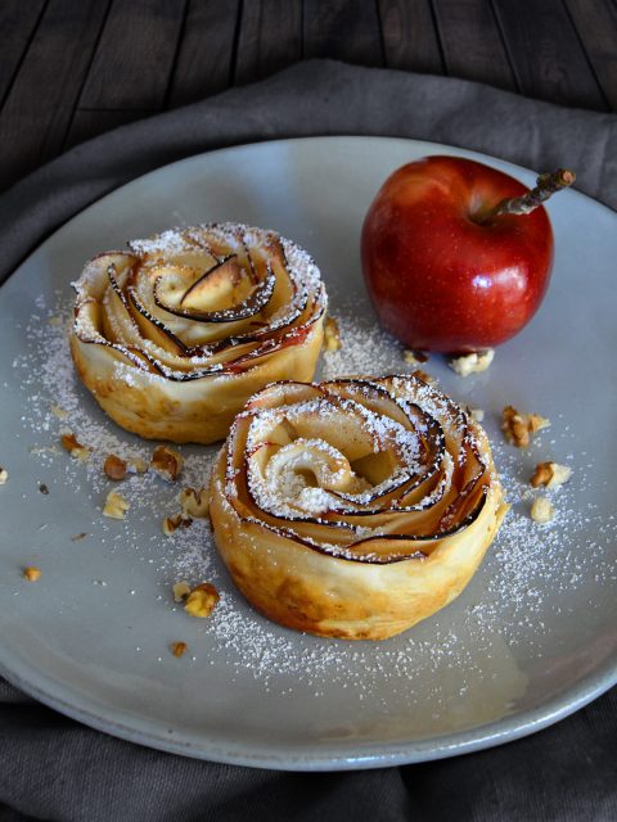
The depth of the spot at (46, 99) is 66.4 centimetres.
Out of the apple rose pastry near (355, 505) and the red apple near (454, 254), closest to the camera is the apple rose pastry.
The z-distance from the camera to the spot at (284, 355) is 48.4 centimetres.
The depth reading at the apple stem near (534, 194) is 49.8 centimetres.
